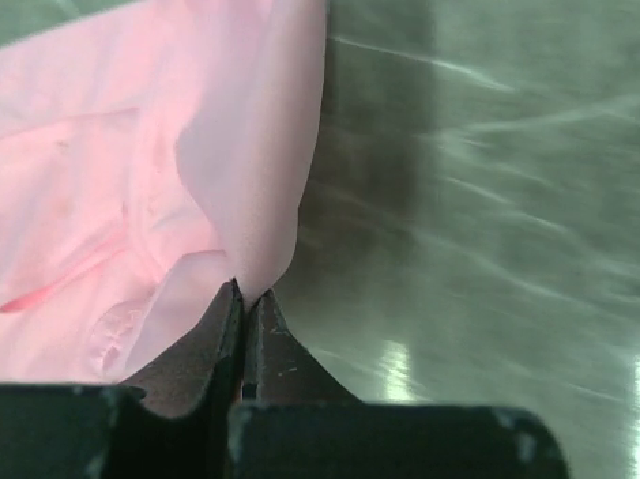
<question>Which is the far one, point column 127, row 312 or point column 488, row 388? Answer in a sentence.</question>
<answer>For point column 127, row 312 versus point column 488, row 388, the deeper object is point column 127, row 312.</answer>
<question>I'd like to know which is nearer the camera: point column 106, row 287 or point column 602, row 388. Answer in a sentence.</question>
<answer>Measured from the camera, the closer of point column 106, row 287 and point column 602, row 388 is point column 602, row 388.</answer>
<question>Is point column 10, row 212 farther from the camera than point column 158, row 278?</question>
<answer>Yes.</answer>
